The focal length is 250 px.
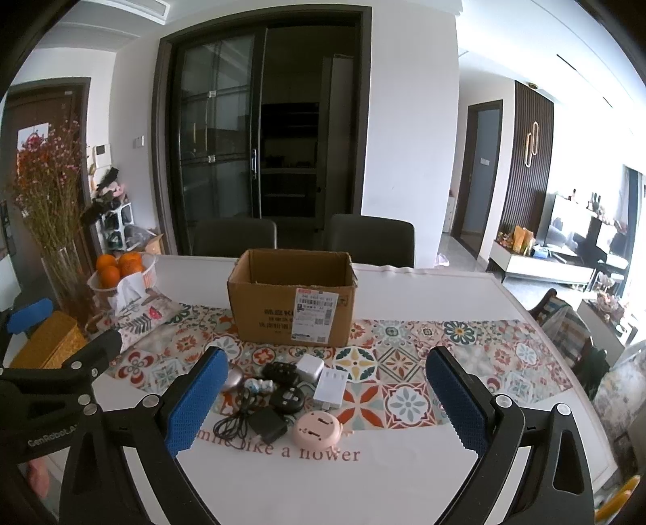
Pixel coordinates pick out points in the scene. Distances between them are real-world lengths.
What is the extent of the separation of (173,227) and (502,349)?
2.264 m

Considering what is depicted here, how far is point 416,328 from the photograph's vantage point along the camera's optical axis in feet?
1.899

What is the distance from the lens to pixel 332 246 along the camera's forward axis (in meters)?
1.037

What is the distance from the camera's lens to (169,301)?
552 millimetres

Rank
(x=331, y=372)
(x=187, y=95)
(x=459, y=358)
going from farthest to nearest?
(x=187, y=95) > (x=459, y=358) > (x=331, y=372)

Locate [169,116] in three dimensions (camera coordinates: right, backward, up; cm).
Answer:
(-122.5, -134.3, 125.6)

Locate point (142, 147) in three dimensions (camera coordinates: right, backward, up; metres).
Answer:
(-1.464, -1.364, 1.041)

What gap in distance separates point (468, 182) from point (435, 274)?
336.9cm

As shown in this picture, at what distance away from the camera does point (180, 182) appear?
1628 millimetres

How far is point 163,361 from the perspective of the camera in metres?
0.430

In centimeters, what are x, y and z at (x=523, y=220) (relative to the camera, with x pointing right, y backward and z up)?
(238.0, -226.0, 70.2)

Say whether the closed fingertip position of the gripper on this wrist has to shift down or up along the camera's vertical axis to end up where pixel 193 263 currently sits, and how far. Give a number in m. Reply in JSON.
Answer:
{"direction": "up", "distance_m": 0.090}

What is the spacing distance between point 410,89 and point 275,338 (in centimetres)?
163.0

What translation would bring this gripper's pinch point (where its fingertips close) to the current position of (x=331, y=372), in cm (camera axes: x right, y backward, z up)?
(0.7, -30.9, -13.8)

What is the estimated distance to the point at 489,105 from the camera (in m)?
2.157

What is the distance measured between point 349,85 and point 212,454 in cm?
198.3

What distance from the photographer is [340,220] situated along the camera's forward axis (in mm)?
1021

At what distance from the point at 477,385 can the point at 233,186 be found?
1904mm

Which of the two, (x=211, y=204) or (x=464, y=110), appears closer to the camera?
(x=211, y=204)

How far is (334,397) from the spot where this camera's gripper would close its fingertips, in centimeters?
30.8

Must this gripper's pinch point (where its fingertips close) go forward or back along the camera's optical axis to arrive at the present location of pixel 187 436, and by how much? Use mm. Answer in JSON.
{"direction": "back", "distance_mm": 62}

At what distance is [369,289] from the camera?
2.402 feet

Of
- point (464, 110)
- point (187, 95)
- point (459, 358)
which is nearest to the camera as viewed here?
point (459, 358)

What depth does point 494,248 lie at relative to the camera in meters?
2.416

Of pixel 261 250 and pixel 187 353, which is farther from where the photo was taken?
pixel 261 250

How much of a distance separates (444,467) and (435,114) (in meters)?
1.767

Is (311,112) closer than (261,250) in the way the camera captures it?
No
